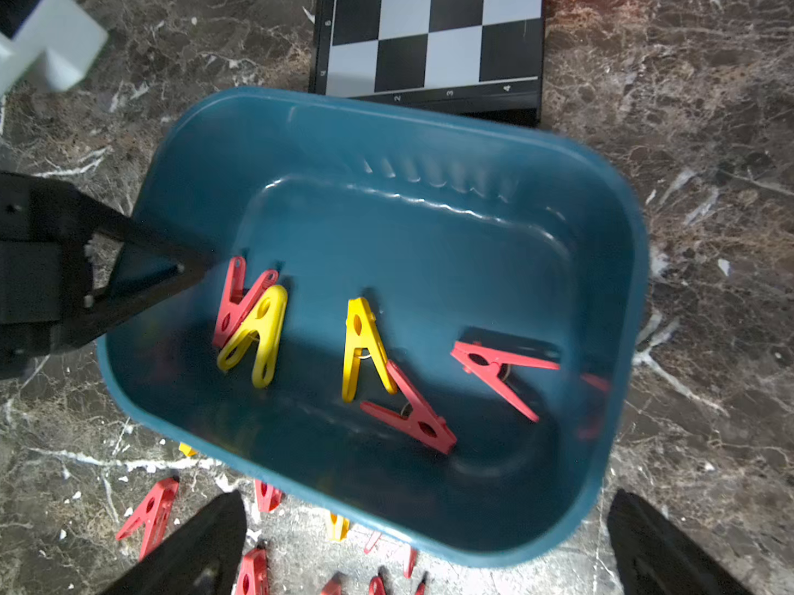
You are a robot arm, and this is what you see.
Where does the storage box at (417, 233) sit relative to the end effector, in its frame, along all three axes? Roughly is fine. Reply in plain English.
The move is 1 cm left, 2 cm up and 16 cm forward.
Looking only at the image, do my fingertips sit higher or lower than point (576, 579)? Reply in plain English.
In the image, the fingertips appear higher than point (576, 579).
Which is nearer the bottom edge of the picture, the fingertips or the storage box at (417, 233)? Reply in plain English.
The fingertips are closer to the bottom edge than the storage box at (417, 233).
